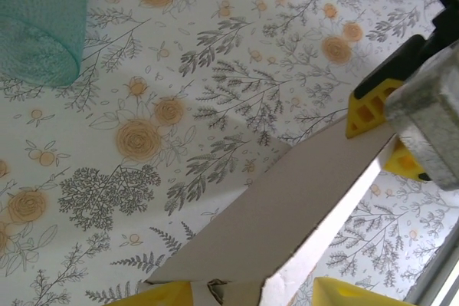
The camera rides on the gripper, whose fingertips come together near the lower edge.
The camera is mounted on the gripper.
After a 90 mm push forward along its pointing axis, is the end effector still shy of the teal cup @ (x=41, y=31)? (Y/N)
Y.
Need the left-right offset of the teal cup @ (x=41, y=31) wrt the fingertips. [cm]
Left 15.0 cm.
